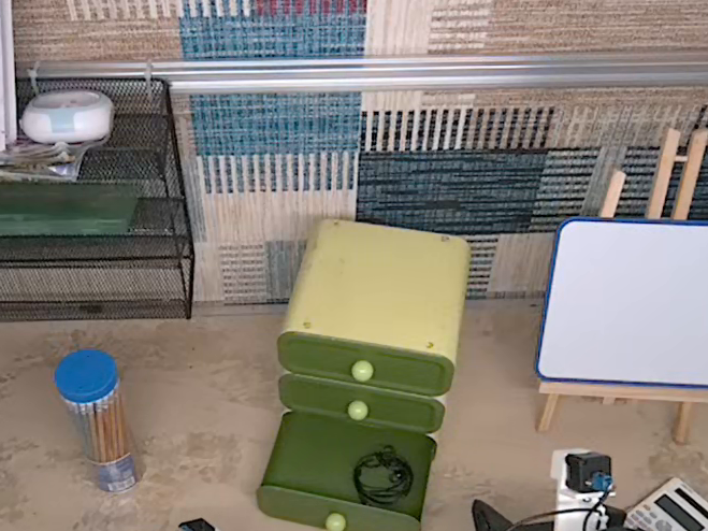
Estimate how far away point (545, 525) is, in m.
0.739
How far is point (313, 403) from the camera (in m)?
0.970
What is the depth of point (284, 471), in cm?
103.7
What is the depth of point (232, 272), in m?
1.223
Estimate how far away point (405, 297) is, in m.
0.944
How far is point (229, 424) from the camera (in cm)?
111.2
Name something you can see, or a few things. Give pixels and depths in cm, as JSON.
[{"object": "black earphones round coil", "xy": [380, 475], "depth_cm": 103.3}, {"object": "black earphones large loop", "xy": [359, 468], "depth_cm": 103.5}, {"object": "green three-drawer cabinet", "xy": [367, 343], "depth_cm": 88.9}, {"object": "black wire shelf rack", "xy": [111, 241], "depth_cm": 116.8}, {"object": "small whiteboard on easel", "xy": [637, 309], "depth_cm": 99.6}, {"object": "white calculator", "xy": [680, 521], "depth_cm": 98.3}]
